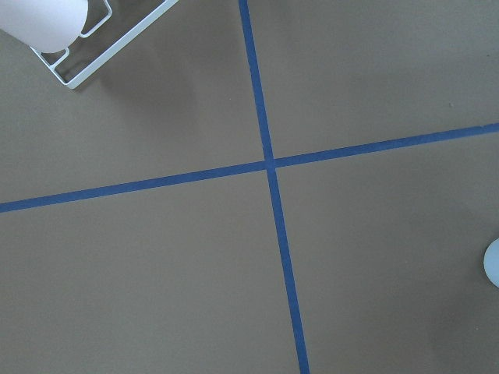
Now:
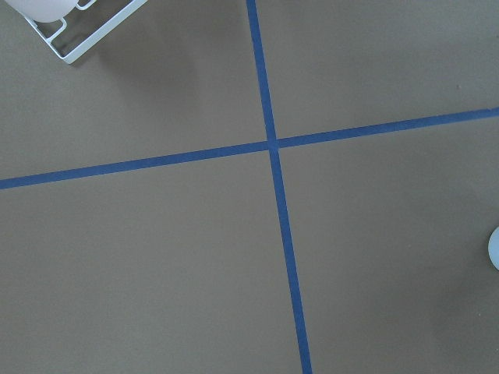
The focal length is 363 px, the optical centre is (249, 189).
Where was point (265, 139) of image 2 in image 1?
[263, 158]
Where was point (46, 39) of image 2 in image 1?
[49, 66]
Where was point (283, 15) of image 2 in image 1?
[278, 39]
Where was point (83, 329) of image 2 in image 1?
[86, 348]
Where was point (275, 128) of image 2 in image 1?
[272, 149]
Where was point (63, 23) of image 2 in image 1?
[66, 51]
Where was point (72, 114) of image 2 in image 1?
[75, 138]
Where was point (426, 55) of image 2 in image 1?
[418, 75]
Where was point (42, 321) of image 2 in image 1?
[47, 340]
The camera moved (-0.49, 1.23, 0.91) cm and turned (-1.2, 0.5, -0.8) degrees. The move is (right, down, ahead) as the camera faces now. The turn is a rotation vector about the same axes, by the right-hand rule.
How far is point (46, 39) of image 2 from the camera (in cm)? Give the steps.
In image 1: (49, 66)
Lens distortion: small
Corrected for the turn = (49, 66) rotated by (1.2, -0.5, 0.8) degrees = (45, 54)
Shift in y = 54 − 39 = 15 px
Pixels from centre = 54 − 189 = -135 px
Depth = (focal length × move down − pixels from centre × move ahead) ÷ shift = (363 × 1.23 − (-135) × 0.91) ÷ 15 = (446.49 − (-122.85)) ÷ 15 = 569.34 ÷ 15 = 38.0 cm
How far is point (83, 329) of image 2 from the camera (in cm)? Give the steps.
In image 1: (86, 348)
Lens distortion: small
Corrected for the turn = (86, 348) rotated by (1.2, -0.5, 0.8) degrees = (81, 337)
Shift in y = 337 − 329 = 8 px, too small to triangulate
Estimated depth ≈ 37.8 cm
